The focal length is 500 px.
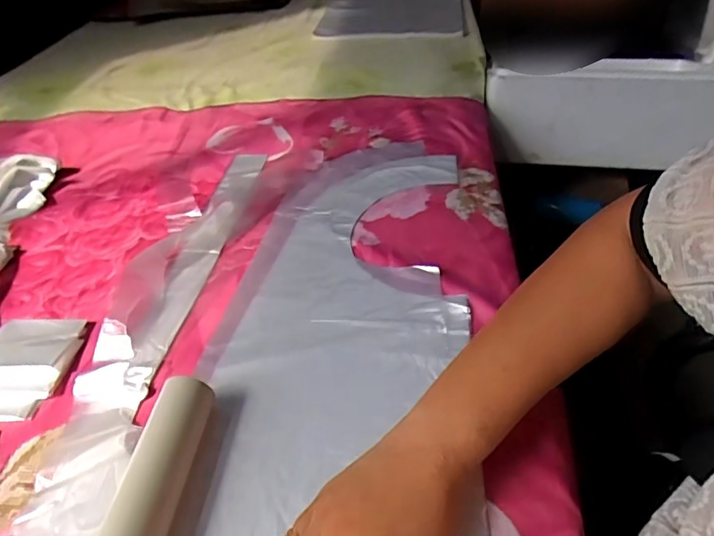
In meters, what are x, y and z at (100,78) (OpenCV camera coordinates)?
(-0.437, -0.323, 0.848)

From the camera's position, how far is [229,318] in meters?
0.46

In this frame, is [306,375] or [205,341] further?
[205,341]

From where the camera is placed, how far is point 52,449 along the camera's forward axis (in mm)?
374

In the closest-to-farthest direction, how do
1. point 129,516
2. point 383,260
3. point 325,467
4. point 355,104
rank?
1. point 129,516
2. point 325,467
3. point 383,260
4. point 355,104

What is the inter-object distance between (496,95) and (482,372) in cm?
55.2

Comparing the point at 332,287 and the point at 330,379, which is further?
the point at 332,287

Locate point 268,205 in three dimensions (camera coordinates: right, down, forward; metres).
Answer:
(-0.102, -0.072, 0.568)

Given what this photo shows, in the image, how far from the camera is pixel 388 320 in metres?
0.44

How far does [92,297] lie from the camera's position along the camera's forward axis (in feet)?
1.64

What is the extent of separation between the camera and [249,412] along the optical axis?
15.05 inches

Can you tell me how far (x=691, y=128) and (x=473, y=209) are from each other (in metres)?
0.45

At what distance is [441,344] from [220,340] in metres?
0.19

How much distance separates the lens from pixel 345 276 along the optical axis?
1.596 ft

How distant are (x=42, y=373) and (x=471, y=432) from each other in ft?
1.15

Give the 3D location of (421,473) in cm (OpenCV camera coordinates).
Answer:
(3.7, 11.9, 28.8)

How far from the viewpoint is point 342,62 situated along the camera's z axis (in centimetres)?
83.4

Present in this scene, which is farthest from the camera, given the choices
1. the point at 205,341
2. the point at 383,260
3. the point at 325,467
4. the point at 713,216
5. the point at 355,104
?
the point at 355,104

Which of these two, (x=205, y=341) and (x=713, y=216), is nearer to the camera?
(x=713, y=216)

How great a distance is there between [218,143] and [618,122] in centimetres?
58.4

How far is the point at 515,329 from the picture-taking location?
0.31 meters

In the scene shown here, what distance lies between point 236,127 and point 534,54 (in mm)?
725

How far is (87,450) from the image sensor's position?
370 mm
